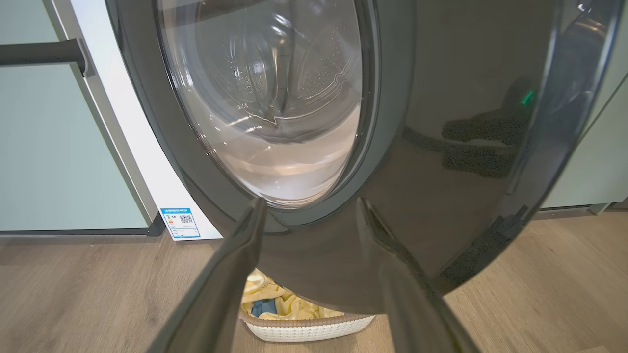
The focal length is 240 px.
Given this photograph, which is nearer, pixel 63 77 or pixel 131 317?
pixel 63 77

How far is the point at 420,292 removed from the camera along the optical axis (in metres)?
0.06

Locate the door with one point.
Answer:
[441, 171]

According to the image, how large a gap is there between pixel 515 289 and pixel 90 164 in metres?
1.00

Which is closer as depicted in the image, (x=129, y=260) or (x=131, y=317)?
(x=131, y=317)

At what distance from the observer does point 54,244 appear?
24.35 inches

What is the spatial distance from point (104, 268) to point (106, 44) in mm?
535

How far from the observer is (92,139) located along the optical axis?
42.5cm

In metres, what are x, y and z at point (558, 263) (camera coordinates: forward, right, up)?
(0.653, 0.698, -0.268)

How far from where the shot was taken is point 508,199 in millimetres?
100

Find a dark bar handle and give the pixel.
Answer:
(44, 52)

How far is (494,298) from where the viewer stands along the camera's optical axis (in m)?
0.56

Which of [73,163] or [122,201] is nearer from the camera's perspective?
[73,163]

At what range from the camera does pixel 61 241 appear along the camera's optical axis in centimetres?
62.8

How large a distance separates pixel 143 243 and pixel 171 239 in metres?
0.07

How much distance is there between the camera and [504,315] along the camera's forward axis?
20.86 inches

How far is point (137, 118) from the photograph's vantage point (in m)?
0.41

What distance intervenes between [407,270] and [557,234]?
40.69 inches

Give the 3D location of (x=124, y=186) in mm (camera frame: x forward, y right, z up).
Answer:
(496, -397, -36)
